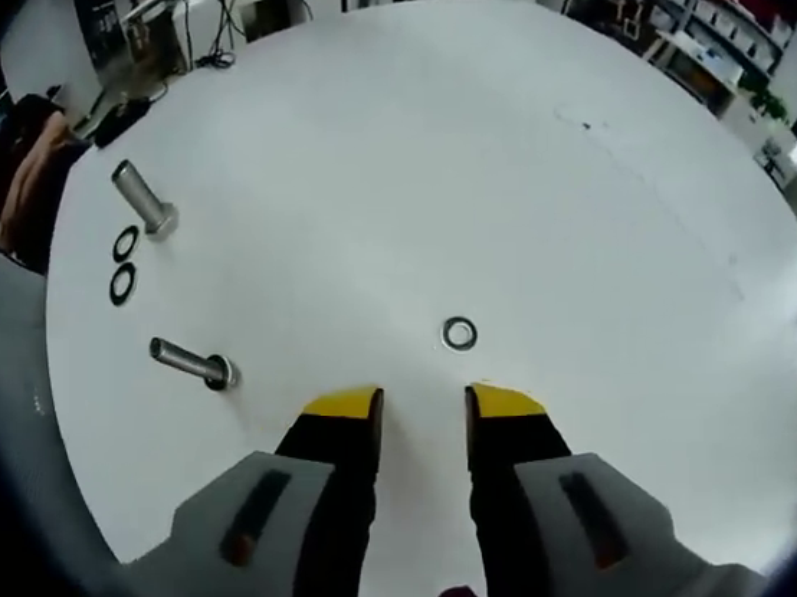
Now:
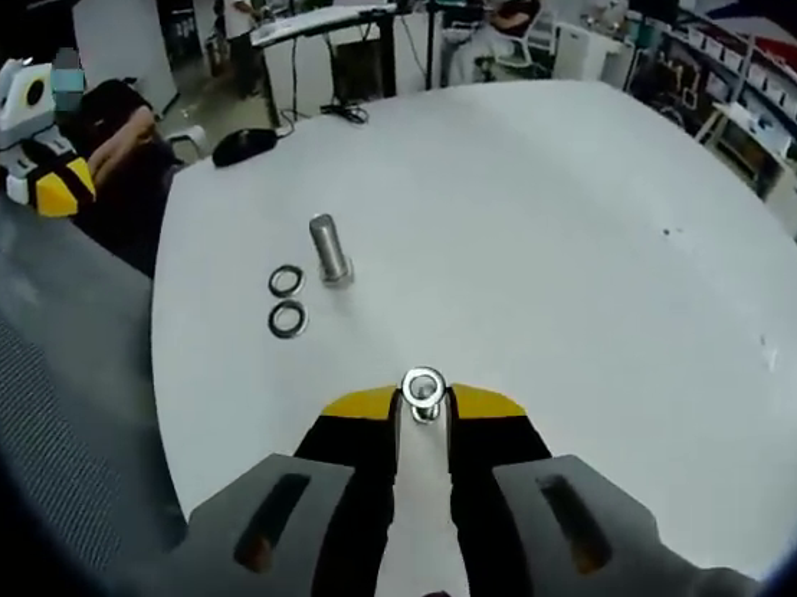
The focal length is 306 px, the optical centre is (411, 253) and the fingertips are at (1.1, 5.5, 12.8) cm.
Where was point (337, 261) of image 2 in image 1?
[153, 208]
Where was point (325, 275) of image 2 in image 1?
[147, 227]
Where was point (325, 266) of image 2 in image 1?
[144, 217]
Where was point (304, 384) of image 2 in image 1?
[133, 350]
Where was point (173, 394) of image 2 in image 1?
[59, 383]
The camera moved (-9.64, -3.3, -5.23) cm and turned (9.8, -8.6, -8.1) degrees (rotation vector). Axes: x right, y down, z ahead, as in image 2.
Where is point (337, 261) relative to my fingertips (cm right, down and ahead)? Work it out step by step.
Match in image 1: (153, 208)
Lens distortion: too large to triangulate
Depth ≈ 23.9 cm
Right of the camera = (x - centre x) × depth / focal length = (337 - 411) × 23.9 / 306 = -5.8 cm
Down from the camera = (y - centre y) × depth / focal length = (261 - 253) × 23.9 / 306 = 0.6 cm
From the fingertips = (right, down, depth) - fingertips = (-5.8, 0.6, 23.9) - (1.1, 5.5, 12.8) = (-6.9, -4.9, 11.1) cm
Between the fingers? no
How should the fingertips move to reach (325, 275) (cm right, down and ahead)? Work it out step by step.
Match in image 1: (147, 227)
Lens distortion: too large to triangulate
Depth ≈ 25.2 cm
Right of the camera = (x - centre x) × depth / focal length = (325 - 411) × 25.2 / 306 = -7.1 cm
Down from the camera = (y - centre y) × depth / focal length = (275 - 253) × 25.2 / 306 = 1.8 cm
From the fingertips = (right, down, depth) - fingertips = (-7.1, 1.8, 25.2) - (1.1, 5.5, 12.8) = (-8.2, -3.7, 12.4) cm
Between the fingers? no
